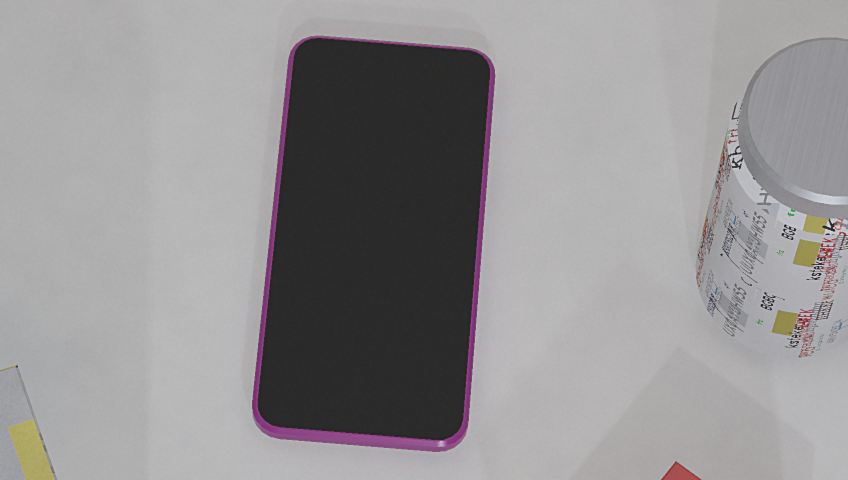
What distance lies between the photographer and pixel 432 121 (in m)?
1.265

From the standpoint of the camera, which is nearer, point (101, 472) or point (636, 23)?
point (101, 472)

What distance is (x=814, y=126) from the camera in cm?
113.0

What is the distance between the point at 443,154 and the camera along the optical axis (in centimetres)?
126.0

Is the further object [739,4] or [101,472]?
[739,4]

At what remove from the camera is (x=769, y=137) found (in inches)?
44.39

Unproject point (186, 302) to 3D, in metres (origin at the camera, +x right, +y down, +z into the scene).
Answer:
(-0.086, 0.023, 1.241)

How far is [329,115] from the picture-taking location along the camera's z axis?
126.5cm

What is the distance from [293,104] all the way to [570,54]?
0.107 m

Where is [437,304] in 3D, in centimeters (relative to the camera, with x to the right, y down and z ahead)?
(0.5, 2.3, 123.5)

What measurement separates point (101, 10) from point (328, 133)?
0.102m

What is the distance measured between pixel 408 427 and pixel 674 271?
11.7 centimetres

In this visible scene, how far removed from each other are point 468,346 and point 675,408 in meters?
0.078

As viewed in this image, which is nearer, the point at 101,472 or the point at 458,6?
the point at 101,472

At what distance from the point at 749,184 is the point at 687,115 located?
0.463 ft

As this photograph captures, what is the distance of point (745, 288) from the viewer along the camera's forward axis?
1.195 metres

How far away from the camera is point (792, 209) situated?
3.722ft

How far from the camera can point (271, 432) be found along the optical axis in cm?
121.5

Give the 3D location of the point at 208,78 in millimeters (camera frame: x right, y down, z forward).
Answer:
(-80, -60, 1279)

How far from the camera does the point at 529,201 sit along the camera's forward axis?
1.262m

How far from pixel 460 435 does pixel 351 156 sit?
11.6cm
